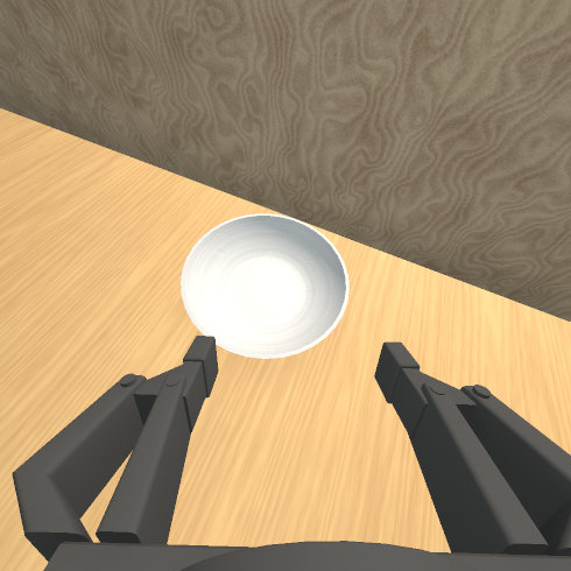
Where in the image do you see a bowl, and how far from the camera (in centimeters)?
(265, 286), 22.6 centimeters

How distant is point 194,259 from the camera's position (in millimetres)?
203

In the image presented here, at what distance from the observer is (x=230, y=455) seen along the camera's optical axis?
16.0 cm

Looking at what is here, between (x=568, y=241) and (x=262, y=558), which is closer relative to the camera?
(x=262, y=558)

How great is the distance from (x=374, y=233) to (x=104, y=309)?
1.008ft

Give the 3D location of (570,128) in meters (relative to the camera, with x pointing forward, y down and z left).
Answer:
(0.159, -0.107, -0.193)

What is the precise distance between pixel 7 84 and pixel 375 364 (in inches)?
25.00

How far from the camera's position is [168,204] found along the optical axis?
0.892 ft

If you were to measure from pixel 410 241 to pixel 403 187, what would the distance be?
7.5cm

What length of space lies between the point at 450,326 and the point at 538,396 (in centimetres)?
8.8

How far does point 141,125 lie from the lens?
291mm

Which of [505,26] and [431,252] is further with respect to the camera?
[431,252]

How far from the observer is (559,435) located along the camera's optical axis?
0.193 meters

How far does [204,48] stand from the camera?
19.8 cm

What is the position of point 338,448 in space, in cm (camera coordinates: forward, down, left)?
(17.0, 12.4, -4.0)

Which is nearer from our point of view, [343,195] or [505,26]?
[505,26]

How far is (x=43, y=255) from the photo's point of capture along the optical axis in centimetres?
22.0

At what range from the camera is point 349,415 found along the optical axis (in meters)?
0.182
